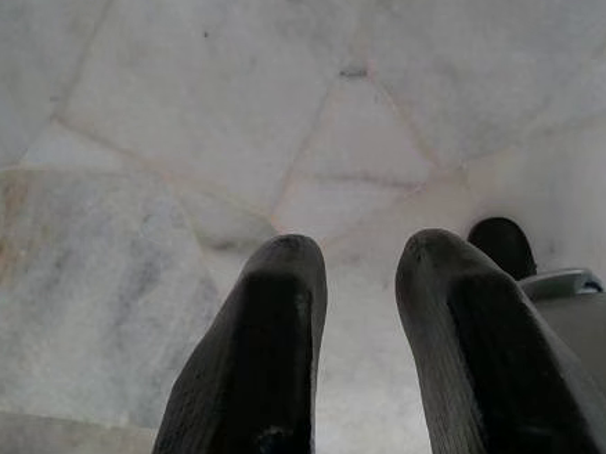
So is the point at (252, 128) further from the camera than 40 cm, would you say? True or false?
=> True
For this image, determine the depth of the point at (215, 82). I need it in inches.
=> 28.3
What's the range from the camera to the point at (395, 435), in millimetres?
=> 684
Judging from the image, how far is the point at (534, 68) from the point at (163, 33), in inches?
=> 18.4
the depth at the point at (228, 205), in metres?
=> 0.716
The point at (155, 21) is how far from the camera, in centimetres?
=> 73.8
